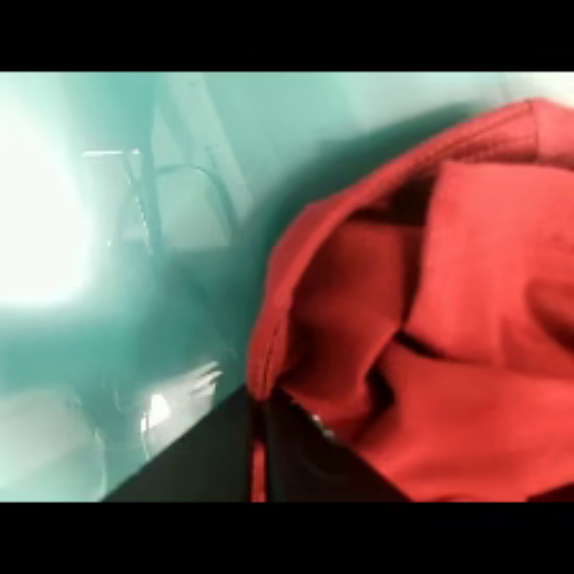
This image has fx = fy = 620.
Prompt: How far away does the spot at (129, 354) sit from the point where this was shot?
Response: Roughly 6.7 inches.

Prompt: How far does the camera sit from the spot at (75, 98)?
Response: Roughly 5.8 inches.

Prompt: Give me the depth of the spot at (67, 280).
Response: Roughly 6.4 inches.

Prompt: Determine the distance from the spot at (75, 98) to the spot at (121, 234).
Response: Roughly 1.4 inches.

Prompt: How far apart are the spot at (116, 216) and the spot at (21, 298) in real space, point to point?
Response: Roughly 1.3 inches.

